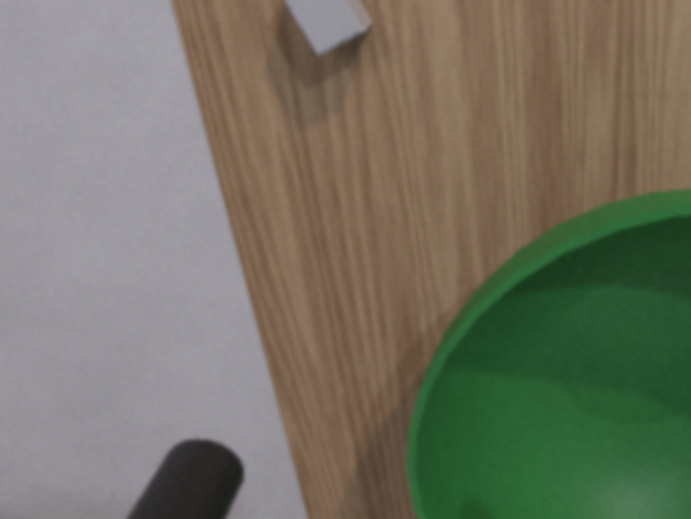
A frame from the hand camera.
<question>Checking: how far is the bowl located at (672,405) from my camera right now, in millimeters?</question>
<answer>About 307 mm.</answer>
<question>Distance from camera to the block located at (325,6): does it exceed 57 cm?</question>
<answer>no</answer>
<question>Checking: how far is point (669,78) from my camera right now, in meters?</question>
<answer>The depth is 0.253 m.</answer>
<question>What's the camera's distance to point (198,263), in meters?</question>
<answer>I'd say 0.321 m.</answer>
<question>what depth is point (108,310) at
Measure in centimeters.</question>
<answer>I'd say 33.8 cm.</answer>
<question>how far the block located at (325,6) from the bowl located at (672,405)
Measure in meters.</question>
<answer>About 0.224 m, straight-line.</answer>
